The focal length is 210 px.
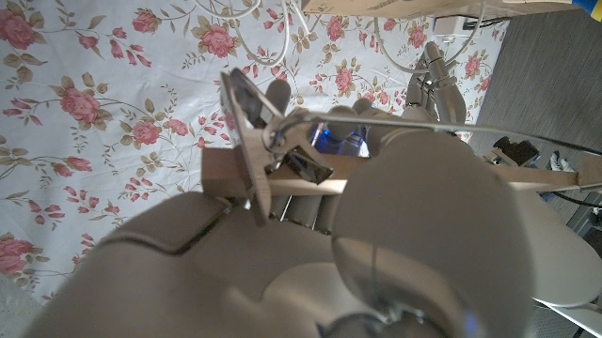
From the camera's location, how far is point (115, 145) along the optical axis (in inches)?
17.78

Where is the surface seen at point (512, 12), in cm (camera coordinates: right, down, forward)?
(56.6, -41.4, 57.1)

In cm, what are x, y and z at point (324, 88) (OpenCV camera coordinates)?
(5.6, -22.8, 58.7)

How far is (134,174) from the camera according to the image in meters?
0.490

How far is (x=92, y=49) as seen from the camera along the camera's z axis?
0.378 metres

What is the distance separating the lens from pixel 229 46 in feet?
1.504

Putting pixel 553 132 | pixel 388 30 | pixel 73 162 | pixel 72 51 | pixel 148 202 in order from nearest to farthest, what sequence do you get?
1. pixel 72 51
2. pixel 73 162
3. pixel 148 202
4. pixel 388 30
5. pixel 553 132

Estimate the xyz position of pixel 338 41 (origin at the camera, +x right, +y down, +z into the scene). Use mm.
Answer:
(87, -328, 550)

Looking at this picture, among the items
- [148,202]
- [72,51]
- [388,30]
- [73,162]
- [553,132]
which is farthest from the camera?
[553,132]

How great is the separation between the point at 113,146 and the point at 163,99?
14.4cm

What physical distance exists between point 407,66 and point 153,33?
688mm

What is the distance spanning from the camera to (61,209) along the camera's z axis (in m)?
0.463

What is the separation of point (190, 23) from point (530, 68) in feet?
6.782

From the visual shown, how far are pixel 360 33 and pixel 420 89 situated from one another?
0.321 metres

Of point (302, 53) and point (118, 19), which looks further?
point (302, 53)

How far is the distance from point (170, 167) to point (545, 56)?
2.185 m

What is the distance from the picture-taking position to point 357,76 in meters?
0.614

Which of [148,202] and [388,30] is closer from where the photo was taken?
[148,202]

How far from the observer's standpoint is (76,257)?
0.517 metres

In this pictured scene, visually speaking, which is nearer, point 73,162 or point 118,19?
point 118,19

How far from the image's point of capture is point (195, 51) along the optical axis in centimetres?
43.9

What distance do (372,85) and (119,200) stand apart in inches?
29.11

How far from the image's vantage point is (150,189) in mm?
517
